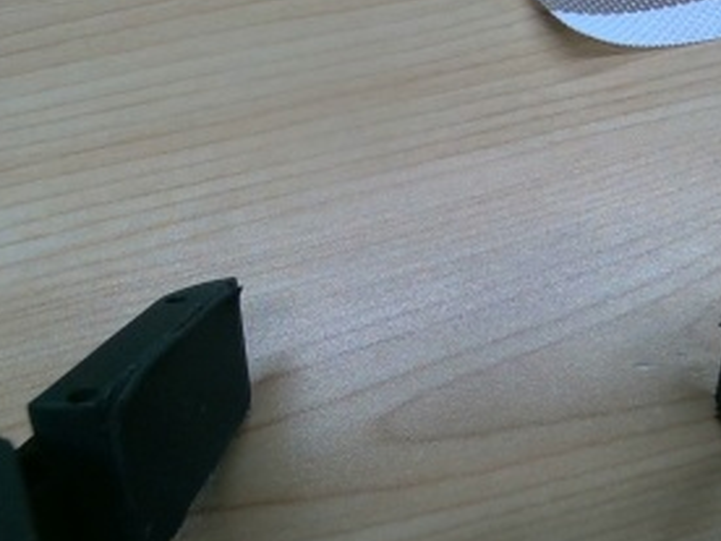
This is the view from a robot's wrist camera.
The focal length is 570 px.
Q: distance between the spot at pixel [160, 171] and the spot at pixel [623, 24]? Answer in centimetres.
~12 centimetres.
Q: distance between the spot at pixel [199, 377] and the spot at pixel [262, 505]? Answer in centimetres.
~3 centimetres.
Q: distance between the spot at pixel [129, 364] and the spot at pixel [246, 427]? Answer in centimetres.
~4 centimetres.
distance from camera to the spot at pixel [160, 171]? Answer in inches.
~5 inches.
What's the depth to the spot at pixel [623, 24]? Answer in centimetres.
~14 centimetres.
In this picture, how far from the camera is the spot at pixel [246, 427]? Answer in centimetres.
~10 centimetres.
